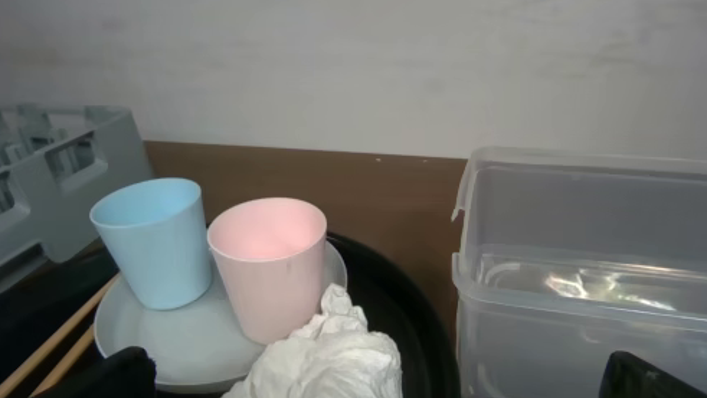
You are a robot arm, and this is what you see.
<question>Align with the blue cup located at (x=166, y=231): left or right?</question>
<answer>Left</answer>
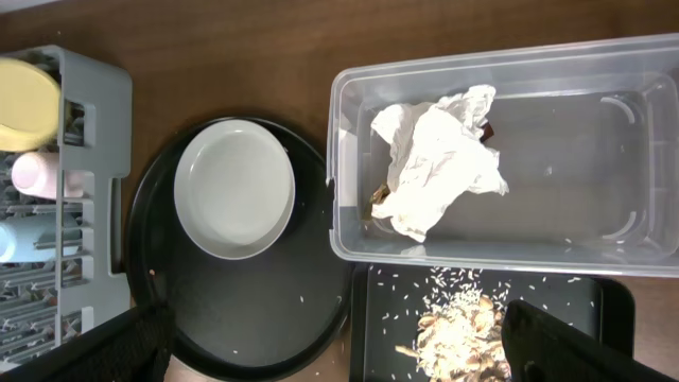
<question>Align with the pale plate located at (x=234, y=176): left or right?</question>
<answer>Left</answer>
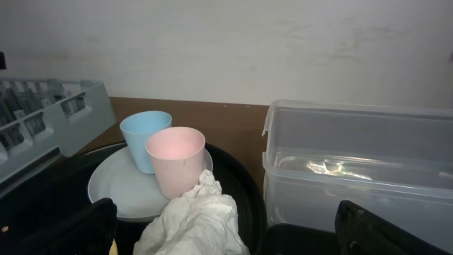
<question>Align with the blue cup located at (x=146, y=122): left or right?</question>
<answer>Left</answer>
